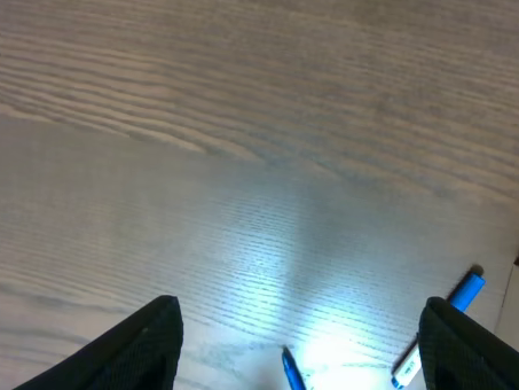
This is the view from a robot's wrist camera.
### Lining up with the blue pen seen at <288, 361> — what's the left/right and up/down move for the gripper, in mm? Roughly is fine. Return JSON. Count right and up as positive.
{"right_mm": -9, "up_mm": -263}

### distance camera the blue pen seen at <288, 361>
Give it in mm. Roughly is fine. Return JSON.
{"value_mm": 385}

